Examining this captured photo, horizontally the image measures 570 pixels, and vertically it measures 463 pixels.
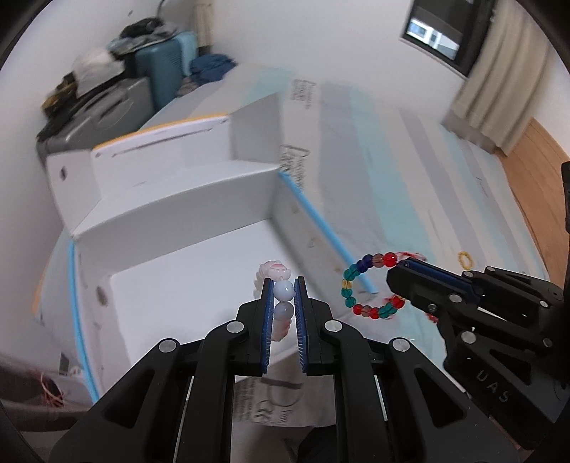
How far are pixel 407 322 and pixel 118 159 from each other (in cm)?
68.0

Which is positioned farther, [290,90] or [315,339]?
[290,90]

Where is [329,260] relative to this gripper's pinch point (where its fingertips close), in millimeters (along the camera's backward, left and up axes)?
(-162, -63, -1)

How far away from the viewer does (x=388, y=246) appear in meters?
0.432

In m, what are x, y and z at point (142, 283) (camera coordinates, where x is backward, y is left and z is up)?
(-0.300, 0.230, -0.080)

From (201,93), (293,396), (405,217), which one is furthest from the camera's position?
(201,93)

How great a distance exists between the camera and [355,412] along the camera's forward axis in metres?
0.041

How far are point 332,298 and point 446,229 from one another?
1.507 ft

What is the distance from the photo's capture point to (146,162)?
1.306 ft

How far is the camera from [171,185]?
29.2 cm

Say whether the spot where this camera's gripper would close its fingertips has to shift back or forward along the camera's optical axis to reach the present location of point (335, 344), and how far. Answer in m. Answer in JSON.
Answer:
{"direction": "back", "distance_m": 0.059}

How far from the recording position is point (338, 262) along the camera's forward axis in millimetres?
275

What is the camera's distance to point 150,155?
0.398m

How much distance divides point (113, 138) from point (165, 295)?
579mm

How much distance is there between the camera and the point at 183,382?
0.061 metres

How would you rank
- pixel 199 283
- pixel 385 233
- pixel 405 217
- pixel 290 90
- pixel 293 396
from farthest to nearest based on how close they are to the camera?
1. pixel 290 90
2. pixel 405 217
3. pixel 385 233
4. pixel 199 283
5. pixel 293 396

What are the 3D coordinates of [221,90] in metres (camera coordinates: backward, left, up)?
(-0.751, 0.258, 0.602)

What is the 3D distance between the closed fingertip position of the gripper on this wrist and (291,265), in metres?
0.240

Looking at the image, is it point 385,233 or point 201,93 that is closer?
point 385,233

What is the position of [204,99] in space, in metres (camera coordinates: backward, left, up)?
(-0.696, 0.305, 0.526)

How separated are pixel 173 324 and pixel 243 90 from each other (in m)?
0.887

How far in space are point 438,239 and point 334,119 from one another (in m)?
0.566

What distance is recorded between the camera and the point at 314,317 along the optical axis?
8.6 centimetres

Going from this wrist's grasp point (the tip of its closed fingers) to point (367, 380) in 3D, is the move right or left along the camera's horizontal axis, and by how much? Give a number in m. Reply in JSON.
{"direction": "right", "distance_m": 0.025}

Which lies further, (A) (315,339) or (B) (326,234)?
(B) (326,234)

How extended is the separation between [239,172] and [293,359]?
0.953ft

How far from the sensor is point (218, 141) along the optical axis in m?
0.472
